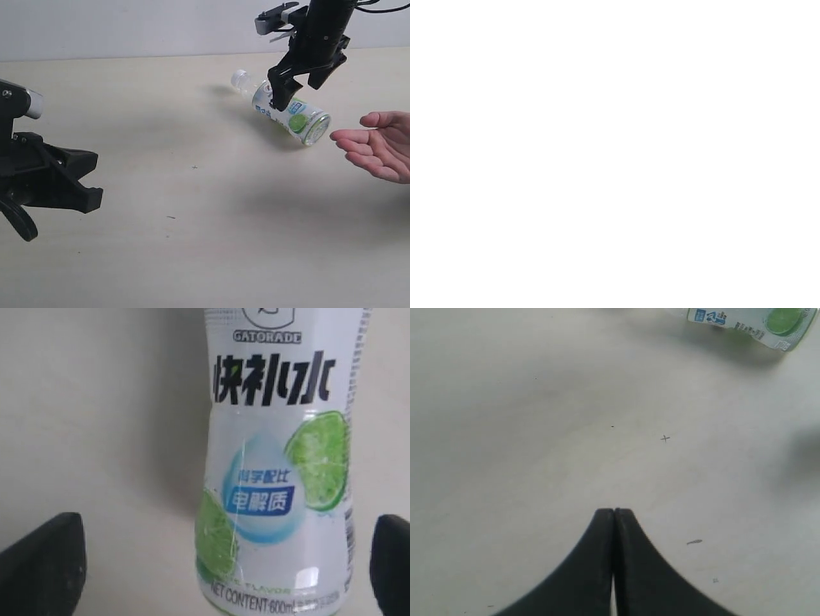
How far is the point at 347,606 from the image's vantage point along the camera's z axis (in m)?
0.25

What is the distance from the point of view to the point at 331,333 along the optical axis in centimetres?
13.3

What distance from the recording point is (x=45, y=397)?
21.9cm

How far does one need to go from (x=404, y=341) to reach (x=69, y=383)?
0.17m

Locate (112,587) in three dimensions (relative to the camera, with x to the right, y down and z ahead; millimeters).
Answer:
(-53, 72, 252)

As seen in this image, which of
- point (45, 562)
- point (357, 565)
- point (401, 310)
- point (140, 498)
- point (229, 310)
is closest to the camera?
point (45, 562)

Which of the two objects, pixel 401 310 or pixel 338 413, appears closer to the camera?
pixel 338 413

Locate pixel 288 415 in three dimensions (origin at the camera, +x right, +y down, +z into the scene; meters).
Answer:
(0.029, -0.016, 0.143)

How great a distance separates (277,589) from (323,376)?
0.08m

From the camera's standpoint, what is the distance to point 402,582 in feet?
0.31

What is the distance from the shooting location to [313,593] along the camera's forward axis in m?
0.16

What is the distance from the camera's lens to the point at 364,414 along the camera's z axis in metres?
0.21

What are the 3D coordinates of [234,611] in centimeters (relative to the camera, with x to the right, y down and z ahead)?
(1.2, 5.7, 16.4)

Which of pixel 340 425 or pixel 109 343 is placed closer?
pixel 340 425

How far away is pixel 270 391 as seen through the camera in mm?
141

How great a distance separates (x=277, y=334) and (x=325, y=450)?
0.04 metres

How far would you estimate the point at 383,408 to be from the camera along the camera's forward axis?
209 millimetres

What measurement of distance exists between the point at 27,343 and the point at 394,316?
18.3 cm

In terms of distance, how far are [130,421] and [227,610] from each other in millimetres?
107

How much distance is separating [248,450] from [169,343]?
8.5 centimetres

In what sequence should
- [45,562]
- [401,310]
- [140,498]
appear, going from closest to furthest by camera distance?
1. [45,562]
2. [401,310]
3. [140,498]

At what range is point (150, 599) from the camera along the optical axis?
253mm

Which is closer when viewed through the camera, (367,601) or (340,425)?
(367,601)
